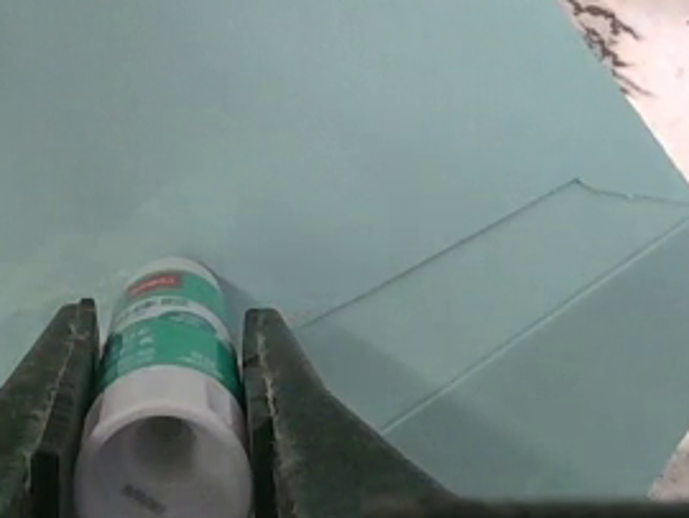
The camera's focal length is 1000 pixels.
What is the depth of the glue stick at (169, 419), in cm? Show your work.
Real size ≈ 1.7 cm
Opposite edges: (88, 419), (243, 419)
Size in the image = 243 - 88 = 155 px
Distance = focal length · real size / size in the image = 1000 · 1.7 / 155 = 11.0 cm
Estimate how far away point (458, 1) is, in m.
0.171
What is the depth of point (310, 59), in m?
0.174
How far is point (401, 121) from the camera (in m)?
0.173
